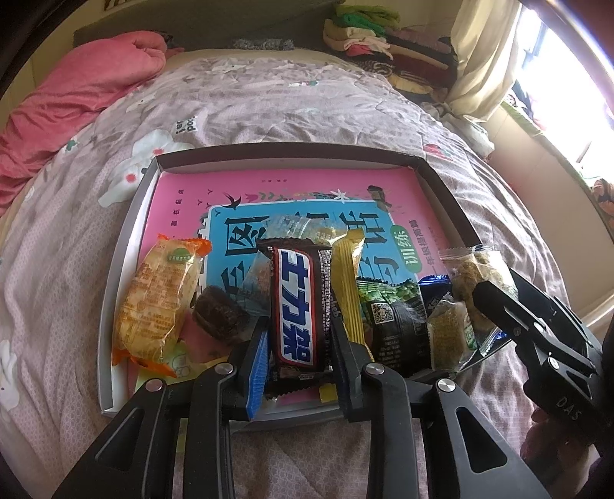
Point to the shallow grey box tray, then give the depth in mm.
<288, 152>, 224 millimetres

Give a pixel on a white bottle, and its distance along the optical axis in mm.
I can't see the white bottle here.

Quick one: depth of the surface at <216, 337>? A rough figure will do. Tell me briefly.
Somewhere near 125 millimetres.

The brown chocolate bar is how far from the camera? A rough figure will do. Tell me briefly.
The camera is 109 millimetres from the brown chocolate bar.

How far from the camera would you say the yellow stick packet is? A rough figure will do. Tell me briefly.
It's 138 millimetres away.

